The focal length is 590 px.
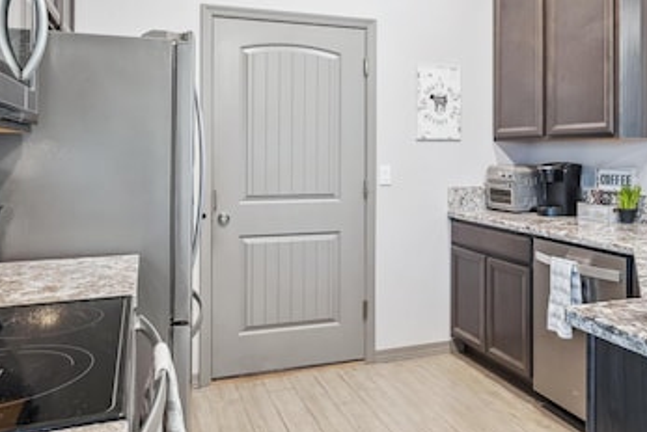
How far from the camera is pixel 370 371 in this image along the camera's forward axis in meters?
3.46

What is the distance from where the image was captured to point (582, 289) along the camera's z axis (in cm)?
252

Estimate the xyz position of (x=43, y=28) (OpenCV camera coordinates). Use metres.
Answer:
(-0.53, -0.36, 1.11)

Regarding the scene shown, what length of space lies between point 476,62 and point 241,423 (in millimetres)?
2467

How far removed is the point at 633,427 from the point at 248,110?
2573mm

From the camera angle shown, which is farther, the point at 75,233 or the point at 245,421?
the point at 245,421

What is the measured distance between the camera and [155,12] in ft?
10.2

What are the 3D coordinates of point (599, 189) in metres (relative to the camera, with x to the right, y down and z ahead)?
(1.47, -0.15, 3.04)

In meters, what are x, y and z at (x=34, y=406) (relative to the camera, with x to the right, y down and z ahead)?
(-0.41, 0.27, 0.90)

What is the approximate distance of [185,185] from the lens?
2.20 m

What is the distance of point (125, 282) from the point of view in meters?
1.73

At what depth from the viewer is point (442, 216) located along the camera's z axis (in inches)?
144

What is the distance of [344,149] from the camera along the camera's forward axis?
343 cm

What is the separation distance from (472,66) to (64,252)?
2.60 m

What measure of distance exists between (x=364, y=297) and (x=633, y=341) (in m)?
2.55

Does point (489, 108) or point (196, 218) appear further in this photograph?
point (489, 108)

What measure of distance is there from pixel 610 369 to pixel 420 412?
1.90 meters

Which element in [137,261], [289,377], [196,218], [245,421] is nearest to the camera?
[137,261]

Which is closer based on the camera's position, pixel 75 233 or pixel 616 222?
pixel 75 233

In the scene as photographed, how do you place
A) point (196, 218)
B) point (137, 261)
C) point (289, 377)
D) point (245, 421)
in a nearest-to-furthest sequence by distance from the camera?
1. point (137, 261)
2. point (196, 218)
3. point (245, 421)
4. point (289, 377)

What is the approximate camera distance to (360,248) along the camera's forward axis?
3.53 m

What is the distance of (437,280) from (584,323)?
2545 millimetres

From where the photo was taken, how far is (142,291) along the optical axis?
2.18 metres
